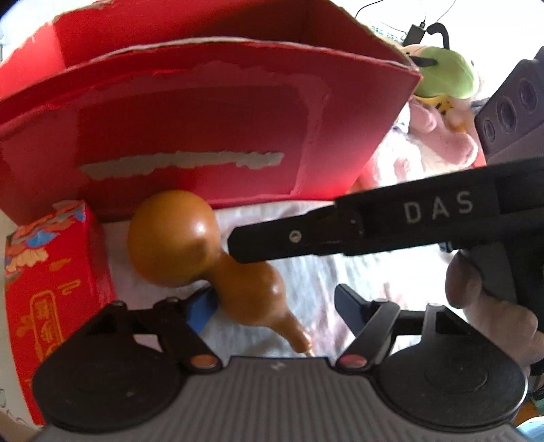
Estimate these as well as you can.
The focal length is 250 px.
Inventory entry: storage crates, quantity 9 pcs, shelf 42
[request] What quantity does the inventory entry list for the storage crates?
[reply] The entry lists a quantity of 9 pcs.
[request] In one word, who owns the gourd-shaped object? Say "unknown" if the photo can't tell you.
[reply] Unknown
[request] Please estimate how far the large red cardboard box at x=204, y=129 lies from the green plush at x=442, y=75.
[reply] 10 inches.
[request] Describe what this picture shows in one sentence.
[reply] A black gripper reaches toward a shiny orange gourd-shaped object on a crinkled white surface, with a large red box behind it and a smaller red box to the left.
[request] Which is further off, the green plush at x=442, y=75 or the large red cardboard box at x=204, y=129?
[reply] The green plush.
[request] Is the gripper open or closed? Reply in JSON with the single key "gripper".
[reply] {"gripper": "open"}
